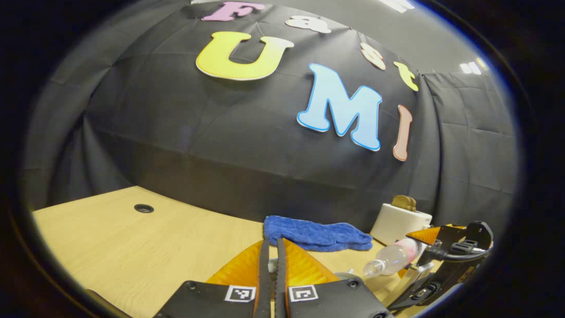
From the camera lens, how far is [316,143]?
553 millimetres

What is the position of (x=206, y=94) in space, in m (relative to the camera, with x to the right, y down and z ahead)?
(-0.249, -0.250, 0.472)

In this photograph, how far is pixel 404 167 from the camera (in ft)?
2.071

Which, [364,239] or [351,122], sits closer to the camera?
[364,239]

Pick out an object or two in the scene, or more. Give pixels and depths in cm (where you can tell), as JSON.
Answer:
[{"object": "table", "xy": [146, 246], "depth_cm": 17.7}, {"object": "towel", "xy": [315, 233], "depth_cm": 42.4}, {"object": "bottle", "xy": [391, 258]}]

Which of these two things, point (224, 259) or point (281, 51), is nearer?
point (224, 259)

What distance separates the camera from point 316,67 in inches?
22.74

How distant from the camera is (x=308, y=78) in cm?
56.6

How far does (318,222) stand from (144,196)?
0.609 metres

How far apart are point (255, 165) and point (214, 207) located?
0.208 metres

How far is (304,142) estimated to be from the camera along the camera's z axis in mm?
544

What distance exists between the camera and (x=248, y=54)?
509 mm

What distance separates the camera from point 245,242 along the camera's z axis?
34.4 cm

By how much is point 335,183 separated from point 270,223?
10.83 inches

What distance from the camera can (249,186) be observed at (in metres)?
0.505

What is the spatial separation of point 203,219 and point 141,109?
48.6 cm

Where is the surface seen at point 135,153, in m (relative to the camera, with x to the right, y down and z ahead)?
(-0.522, -0.034, 0.417)
